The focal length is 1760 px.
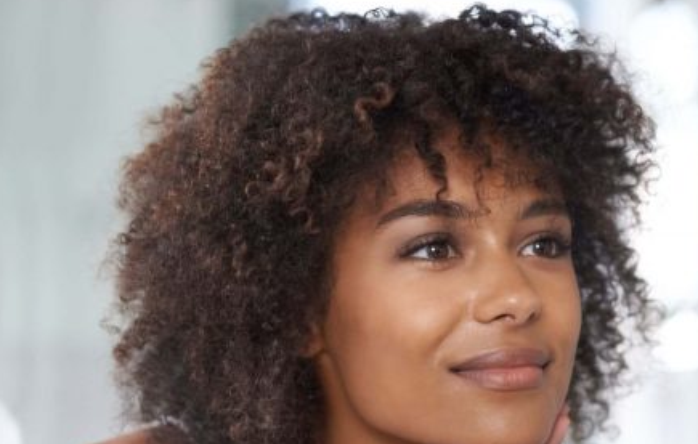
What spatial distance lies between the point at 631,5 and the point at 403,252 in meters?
1.45

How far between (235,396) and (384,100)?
0.19 m

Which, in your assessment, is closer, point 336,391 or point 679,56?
point 336,391

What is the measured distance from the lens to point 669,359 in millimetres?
2373

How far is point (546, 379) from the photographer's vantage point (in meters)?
0.96

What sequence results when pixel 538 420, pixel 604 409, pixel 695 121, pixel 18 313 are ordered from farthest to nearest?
1. pixel 695 121
2. pixel 18 313
3. pixel 604 409
4. pixel 538 420

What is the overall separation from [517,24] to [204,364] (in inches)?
10.5

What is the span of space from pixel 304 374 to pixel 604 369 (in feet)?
0.75

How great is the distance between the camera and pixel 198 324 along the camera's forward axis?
1.01 metres

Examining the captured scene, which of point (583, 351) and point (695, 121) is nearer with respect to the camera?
point (583, 351)

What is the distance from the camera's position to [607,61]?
3.49 ft

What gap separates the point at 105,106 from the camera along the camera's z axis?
1.98m

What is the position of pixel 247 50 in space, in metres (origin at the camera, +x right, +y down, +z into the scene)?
(-0.06, -0.10, 1.03)

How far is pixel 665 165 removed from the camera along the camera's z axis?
118cm

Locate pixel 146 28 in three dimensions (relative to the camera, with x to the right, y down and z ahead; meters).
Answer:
(-0.22, -0.21, 1.98)

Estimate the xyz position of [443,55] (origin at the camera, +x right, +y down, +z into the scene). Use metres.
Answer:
(0.05, -0.09, 0.98)

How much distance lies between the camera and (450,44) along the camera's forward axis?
0.98 meters

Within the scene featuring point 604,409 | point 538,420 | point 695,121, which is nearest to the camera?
point 538,420

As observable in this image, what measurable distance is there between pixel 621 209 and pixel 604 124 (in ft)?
0.22

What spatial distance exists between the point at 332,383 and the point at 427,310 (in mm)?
103

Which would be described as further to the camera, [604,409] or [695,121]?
[695,121]

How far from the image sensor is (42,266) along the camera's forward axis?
6.31ft

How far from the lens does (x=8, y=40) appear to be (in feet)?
6.30
